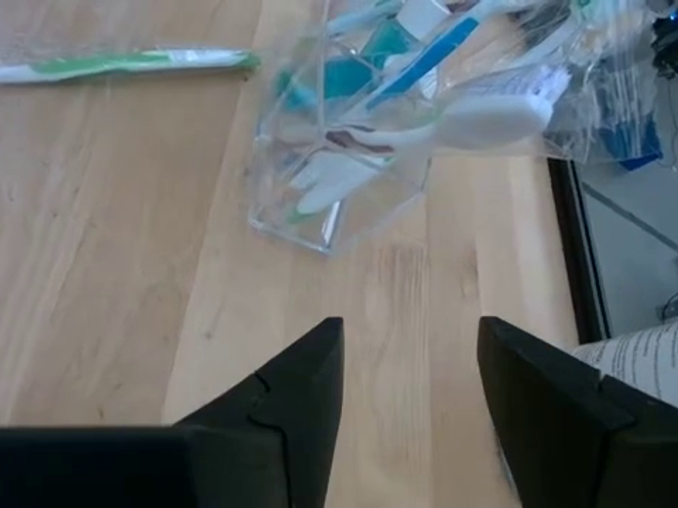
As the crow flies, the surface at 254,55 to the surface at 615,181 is 290.4cm.
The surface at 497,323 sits 9.9cm from the camera.
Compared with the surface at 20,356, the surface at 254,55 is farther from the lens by 11.2cm.
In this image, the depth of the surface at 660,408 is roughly 6.0cm.
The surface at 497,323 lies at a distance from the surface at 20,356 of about 16.5cm.
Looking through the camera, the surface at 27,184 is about 19.2cm away.
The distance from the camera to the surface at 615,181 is 261.0cm.
